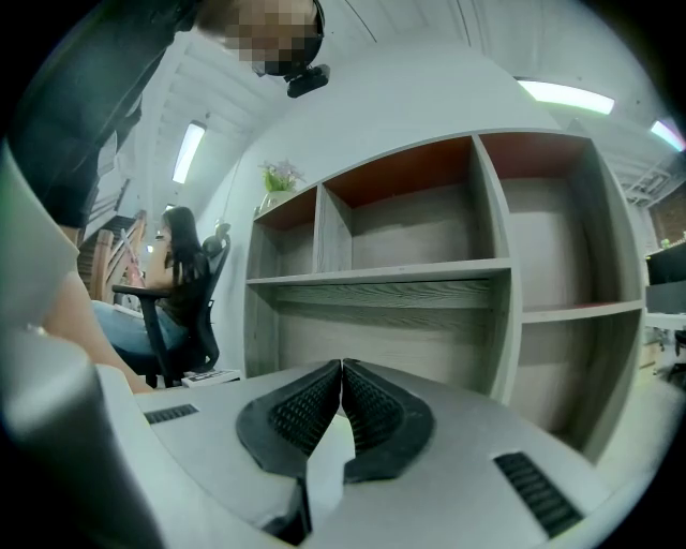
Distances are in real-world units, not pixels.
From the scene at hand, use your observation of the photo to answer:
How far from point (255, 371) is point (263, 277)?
325mm

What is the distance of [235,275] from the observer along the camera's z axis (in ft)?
2.75

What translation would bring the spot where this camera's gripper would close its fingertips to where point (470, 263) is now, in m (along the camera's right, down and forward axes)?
(0.163, -0.069, 0.062)

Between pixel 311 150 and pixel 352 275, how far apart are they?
0.66 metres

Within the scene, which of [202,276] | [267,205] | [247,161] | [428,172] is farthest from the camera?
[247,161]

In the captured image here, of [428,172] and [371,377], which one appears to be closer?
[371,377]

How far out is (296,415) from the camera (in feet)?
0.20

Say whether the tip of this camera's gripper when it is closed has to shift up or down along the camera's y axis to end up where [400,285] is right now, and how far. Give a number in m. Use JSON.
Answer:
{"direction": "up", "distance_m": 0.033}

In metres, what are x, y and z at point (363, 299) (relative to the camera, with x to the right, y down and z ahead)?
(0.049, 0.055, 0.373)

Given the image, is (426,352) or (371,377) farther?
(426,352)

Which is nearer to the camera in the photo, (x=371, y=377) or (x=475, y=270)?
(x=371, y=377)

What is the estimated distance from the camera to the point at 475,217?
264mm

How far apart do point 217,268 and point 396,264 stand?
80.5cm

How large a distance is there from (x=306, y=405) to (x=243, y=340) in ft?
1.64

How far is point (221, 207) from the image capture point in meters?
1.30

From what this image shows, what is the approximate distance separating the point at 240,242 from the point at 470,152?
1.06m

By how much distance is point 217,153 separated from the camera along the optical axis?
1544 mm

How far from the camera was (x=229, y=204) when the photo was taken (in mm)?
1136

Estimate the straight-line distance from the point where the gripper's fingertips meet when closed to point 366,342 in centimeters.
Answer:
28.7

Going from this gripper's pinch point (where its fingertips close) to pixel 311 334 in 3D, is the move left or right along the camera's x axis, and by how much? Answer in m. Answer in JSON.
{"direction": "left", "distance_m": 0.087}

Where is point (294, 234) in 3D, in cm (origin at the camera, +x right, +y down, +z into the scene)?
(-17.7, -15.3, 56.4)

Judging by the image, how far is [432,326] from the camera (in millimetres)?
290

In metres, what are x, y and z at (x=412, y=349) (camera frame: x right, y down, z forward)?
(0.145, 0.153, 0.308)

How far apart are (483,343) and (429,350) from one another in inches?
4.21

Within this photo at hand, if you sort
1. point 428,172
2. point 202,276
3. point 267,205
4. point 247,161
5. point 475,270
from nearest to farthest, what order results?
point 475,270 < point 428,172 < point 267,205 < point 202,276 < point 247,161

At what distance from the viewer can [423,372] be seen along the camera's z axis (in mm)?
286

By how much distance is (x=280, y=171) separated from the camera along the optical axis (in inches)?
17.30
